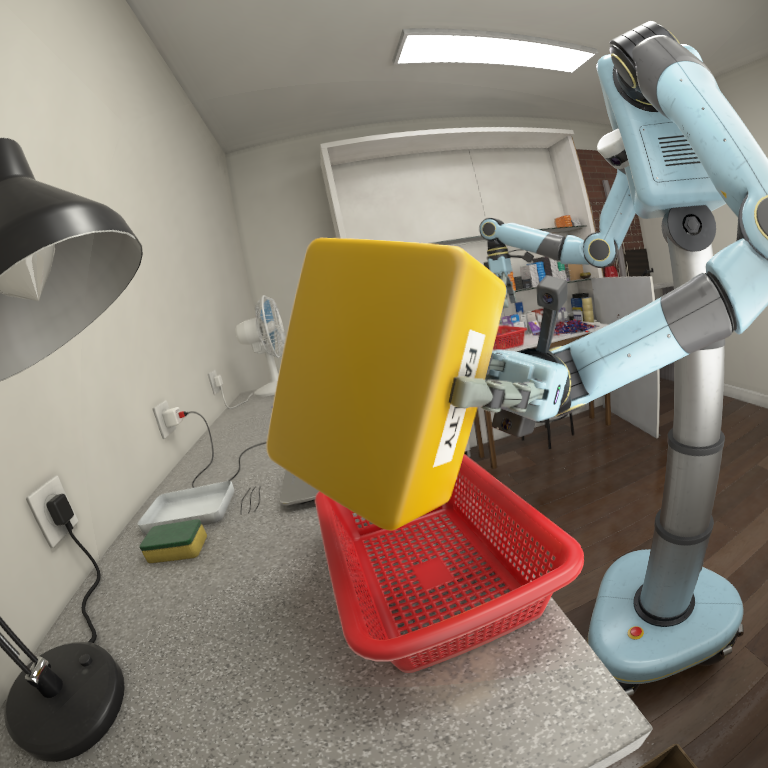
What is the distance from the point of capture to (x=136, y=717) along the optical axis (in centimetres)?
20.5

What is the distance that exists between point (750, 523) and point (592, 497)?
878 mm

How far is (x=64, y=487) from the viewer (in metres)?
0.45

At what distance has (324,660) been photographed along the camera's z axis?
283mm

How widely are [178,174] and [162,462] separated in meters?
1.19

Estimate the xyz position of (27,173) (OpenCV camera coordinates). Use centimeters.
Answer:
(-20.5, -12.1, 13.0)

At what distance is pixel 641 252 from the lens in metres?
2.87

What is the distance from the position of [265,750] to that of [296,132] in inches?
116.85

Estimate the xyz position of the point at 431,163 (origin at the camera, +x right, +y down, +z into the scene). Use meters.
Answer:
(0.349, -1.618, 2.503)

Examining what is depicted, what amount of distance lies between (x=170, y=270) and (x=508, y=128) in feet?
7.78

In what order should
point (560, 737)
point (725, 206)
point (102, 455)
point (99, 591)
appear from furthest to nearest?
point (725, 206) → point (102, 455) → point (99, 591) → point (560, 737)

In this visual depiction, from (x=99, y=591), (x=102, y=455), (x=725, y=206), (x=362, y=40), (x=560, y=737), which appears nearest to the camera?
(x=560, y=737)

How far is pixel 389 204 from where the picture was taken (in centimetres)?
252.6

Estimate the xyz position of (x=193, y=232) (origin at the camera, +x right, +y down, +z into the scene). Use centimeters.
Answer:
(-80.9, -64.3, 141.6)

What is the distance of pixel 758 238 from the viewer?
22.9 centimetres

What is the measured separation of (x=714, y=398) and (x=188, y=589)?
0.96 m

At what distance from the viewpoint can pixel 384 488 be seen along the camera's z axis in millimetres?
257

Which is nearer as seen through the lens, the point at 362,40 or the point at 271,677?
the point at 271,677

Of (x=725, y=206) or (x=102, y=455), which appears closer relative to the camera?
(x=102, y=455)

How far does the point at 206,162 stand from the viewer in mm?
1744

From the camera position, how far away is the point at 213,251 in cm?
170.4

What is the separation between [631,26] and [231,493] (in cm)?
269.8

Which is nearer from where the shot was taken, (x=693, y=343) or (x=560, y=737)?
(x=560, y=737)
